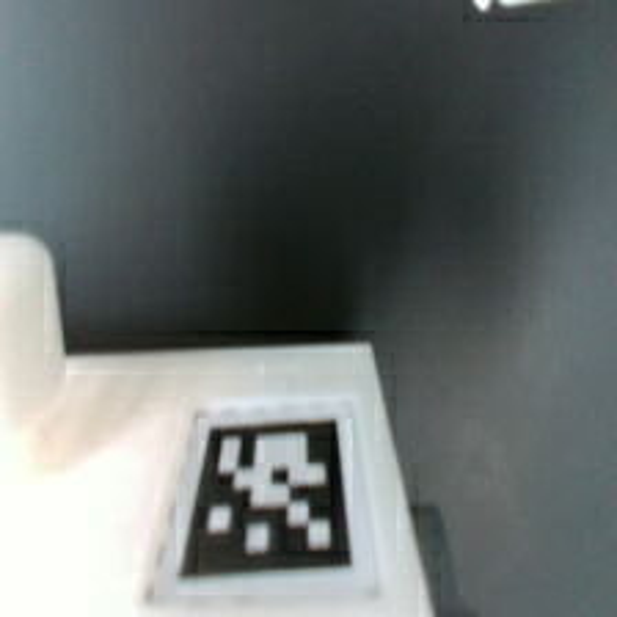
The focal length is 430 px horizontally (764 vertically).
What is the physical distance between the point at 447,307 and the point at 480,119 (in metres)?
0.025

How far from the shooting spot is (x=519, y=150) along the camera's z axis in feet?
0.319

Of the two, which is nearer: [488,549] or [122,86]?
[122,86]

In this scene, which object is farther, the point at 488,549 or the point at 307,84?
the point at 488,549

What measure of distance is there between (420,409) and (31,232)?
0.091m

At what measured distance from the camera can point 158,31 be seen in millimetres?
89

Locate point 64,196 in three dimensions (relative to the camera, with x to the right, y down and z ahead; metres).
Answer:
(-0.053, -0.013, 0.093)

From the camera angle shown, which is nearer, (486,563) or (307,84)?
(307,84)

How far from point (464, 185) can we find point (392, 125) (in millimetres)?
18

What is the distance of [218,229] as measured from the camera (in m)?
0.096

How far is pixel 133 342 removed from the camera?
3.92 inches

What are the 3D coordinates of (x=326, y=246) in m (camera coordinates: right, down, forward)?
(0.003, -0.007, 0.098)

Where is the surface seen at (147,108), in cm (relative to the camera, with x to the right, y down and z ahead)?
(-3.5, -2.3, 9.1)

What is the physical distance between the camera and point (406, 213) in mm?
98

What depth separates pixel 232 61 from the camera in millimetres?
90

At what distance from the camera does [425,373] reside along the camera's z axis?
0.105m

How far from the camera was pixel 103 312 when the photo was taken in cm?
9.8

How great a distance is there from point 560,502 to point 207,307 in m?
0.094

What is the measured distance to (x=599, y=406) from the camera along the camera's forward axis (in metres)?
0.110

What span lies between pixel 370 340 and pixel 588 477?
62 mm
